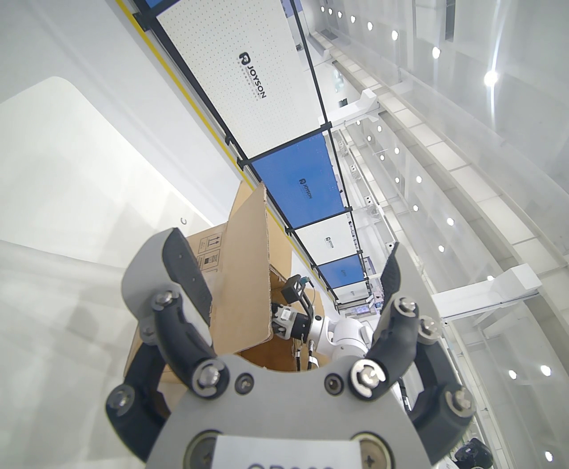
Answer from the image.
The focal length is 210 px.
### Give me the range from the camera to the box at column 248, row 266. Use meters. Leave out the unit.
0.27

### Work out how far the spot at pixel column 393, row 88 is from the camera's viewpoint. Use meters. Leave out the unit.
6.38

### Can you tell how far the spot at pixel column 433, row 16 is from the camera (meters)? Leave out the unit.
4.26

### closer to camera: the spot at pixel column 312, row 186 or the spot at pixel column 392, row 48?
spot at pixel column 312, row 186

